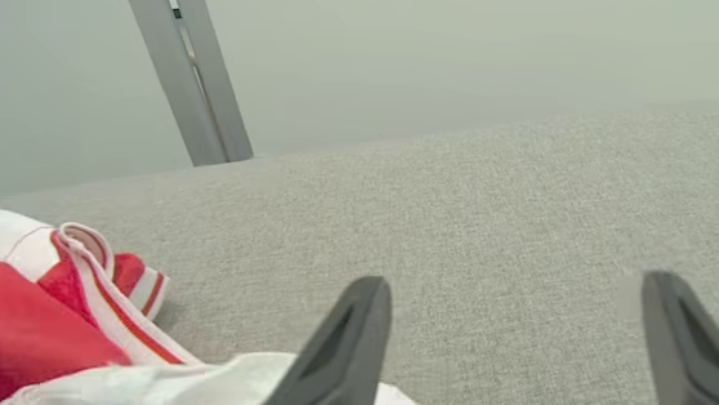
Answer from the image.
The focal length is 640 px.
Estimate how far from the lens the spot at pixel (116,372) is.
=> About 0.229 m from the camera.
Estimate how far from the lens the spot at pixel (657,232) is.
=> About 0.313 m from the camera.
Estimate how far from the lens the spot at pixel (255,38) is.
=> About 0.778 m from the camera.
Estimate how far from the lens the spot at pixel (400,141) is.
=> About 0.498 m from the camera.
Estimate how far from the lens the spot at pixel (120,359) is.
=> About 0.262 m from the camera.
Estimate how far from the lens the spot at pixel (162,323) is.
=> About 0.322 m from the camera.
